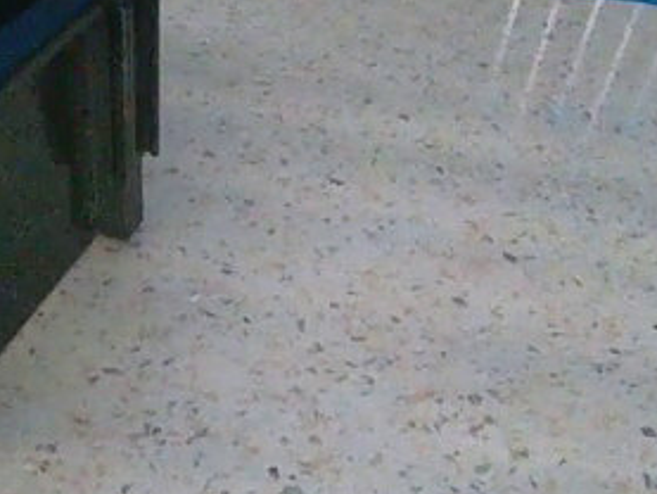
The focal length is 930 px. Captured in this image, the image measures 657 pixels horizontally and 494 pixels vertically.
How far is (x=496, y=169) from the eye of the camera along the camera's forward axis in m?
0.309

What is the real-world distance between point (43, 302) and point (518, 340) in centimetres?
12.4

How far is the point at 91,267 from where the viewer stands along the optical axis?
0.816ft

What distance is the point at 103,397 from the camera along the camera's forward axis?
21.4 cm

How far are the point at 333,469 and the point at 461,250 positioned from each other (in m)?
0.091

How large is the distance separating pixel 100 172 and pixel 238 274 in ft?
0.150

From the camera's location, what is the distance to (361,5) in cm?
38.6

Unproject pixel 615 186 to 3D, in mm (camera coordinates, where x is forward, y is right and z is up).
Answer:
(310, 91, 18)

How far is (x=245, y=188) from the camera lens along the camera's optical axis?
28.4 cm

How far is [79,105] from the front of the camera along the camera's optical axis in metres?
0.216

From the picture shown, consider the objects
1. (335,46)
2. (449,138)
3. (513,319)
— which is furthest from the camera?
(335,46)

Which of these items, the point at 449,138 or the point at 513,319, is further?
the point at 449,138

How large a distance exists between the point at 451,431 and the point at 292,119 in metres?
0.134

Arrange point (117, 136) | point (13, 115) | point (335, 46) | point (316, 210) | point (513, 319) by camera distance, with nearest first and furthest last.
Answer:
point (13, 115) → point (117, 136) → point (513, 319) → point (316, 210) → point (335, 46)

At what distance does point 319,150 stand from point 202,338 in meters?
0.093

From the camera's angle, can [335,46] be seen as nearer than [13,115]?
No

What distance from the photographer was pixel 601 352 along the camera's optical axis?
0.250 m

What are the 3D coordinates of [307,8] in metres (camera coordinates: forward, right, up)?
(0.379, -0.009, 0.093)

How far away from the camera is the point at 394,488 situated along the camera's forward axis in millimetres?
206

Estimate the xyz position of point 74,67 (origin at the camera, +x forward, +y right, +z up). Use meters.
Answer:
(0.206, -0.056, 0.039)

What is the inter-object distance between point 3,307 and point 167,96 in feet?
0.422

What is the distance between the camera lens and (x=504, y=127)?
33.0cm

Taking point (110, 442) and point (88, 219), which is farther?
point (88, 219)
